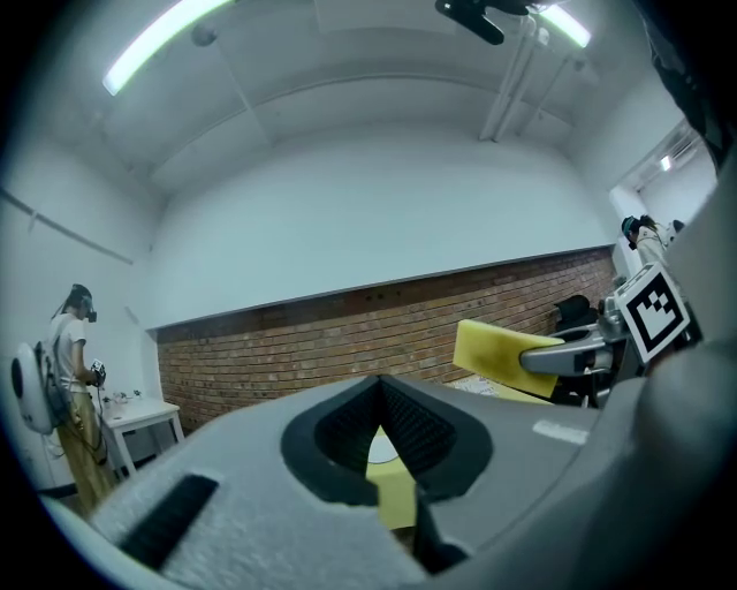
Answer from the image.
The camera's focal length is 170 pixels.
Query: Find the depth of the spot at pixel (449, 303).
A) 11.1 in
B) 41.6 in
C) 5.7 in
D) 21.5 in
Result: B
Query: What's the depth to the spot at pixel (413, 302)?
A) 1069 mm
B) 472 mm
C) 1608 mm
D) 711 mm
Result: A
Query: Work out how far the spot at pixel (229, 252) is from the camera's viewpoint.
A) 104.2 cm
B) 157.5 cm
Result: A
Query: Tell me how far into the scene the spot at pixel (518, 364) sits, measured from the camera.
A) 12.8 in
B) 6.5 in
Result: B
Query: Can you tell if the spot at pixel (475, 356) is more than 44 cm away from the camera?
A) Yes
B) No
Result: B
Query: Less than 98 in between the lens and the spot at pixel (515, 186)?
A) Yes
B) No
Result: A
